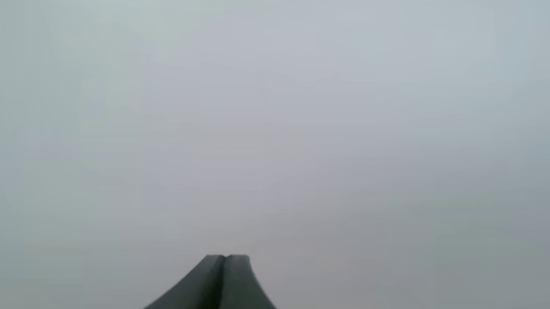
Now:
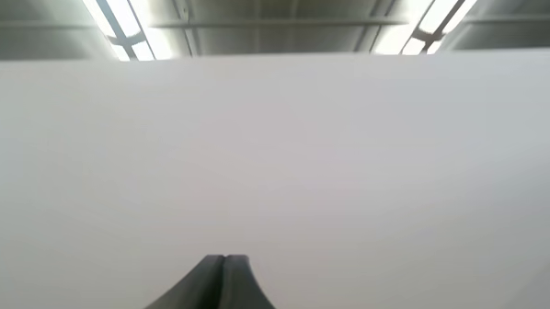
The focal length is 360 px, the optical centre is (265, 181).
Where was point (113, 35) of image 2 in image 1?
out of view
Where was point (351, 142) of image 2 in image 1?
[399, 90]
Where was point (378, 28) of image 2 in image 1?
out of view
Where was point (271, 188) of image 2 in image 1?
[286, 170]
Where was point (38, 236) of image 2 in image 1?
out of view
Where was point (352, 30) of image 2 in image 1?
out of view
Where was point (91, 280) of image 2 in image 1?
[64, 308]
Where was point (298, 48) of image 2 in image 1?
out of view
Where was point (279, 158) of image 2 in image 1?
[294, 125]
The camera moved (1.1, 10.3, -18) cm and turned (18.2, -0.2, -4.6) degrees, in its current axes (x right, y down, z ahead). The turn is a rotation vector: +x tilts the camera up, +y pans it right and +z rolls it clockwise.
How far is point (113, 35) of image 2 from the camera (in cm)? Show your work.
Same point in image 1: out of view, so can't triangulate
Depth by eye ≈ 217.8 cm
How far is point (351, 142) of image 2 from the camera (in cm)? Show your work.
Same point in image 1: (399, 90)
Lens distortion: small
With the camera's turn undone = (399, 90) rotated by (-18.2, 0.2, 4.6) degrees = (399, 217)
Disparity in y = 217 − 142 = 75 px
Pixels from centre = 217 − 181 = 36 px
Depth = (focal length × move down − pixels from centre × move ahead) / disparity = (360 × 10.3 − 36 × (-18)) / 75 = (3708 − (-648)) / 75 = 4356 / 75 = 58.1 cm
